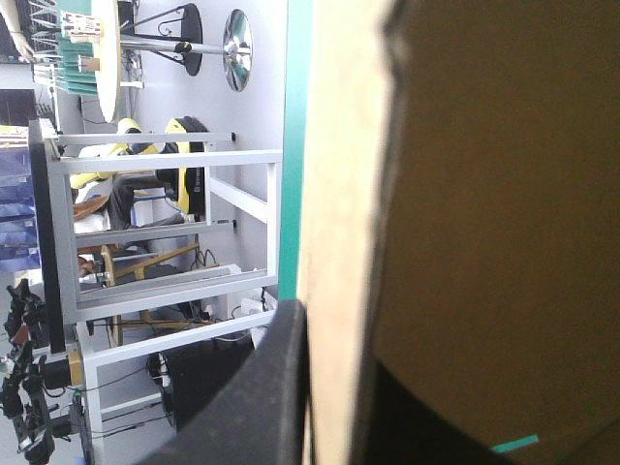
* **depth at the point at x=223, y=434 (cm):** 7
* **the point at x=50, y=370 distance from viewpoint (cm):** 186
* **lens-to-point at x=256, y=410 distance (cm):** 7
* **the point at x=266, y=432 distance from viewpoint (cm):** 7
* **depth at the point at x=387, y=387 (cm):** 8
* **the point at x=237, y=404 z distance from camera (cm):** 7
